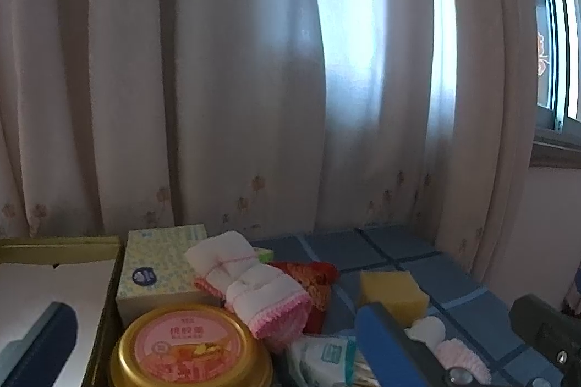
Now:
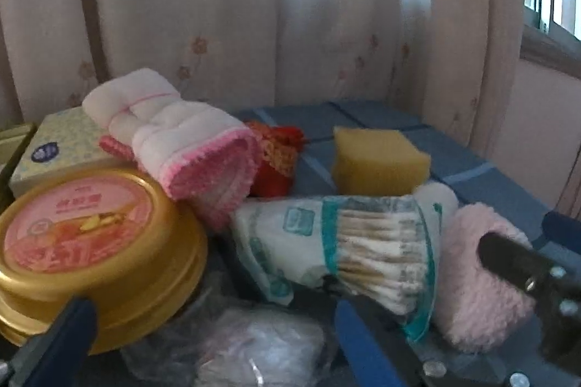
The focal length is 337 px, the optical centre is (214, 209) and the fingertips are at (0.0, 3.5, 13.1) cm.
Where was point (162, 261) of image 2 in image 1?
[249, 379]
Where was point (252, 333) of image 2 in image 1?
out of view
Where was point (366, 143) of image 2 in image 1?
[382, 286]
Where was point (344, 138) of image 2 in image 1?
[367, 282]
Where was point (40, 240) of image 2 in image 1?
[164, 358]
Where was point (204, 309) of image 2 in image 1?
out of view
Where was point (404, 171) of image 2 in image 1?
[408, 307]
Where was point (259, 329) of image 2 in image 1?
out of view
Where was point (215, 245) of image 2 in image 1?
[273, 362]
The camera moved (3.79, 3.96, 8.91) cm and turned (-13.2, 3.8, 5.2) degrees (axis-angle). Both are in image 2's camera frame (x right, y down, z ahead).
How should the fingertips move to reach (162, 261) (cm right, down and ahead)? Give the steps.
Same point in image 1: (249, 379)
Lens distortion: too large to triangulate
Depth ≈ 13.8 cm
Right of the camera = (x − centre x) × depth ÷ focal length = (162 − 214) × 13.8 ÷ 337 = -2.1 cm
Down from the camera = (y − centre y) × depth ÷ focal length = (261 − 209) × 13.8 ÷ 337 = 2.1 cm
Offset = (right, down, depth) − fingertips = (-2.1, 2.1, 13.8) − (0.0, 3.5, 13.1) = (-2.1, -1.4, 0.7) cm
Between the fingers? maybe
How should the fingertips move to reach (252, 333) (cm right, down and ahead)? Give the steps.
Same point in image 1: out of view, so can't triangulate
Depth ≈ 13.6 cm
Right of the camera ≈ 1.6 cm
Down from the camera ≈ 5.3 cm
Offset = (right, down, depth) − fingertips = (1.6, 5.3, 13.6) − (0.0, 3.5, 13.1) = (1.6, 1.8, 0.5) cm
Between the fingers? no
